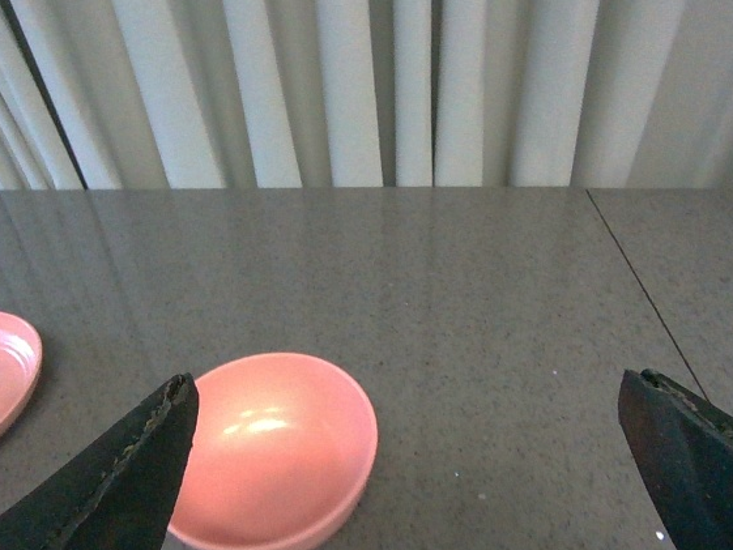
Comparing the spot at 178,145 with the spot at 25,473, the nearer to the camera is the spot at 25,473.
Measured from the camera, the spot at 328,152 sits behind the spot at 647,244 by 130 mm.
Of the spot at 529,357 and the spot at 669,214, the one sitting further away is the spot at 669,214.
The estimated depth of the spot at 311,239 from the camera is 581 mm.
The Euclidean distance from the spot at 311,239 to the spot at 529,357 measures 271 mm.
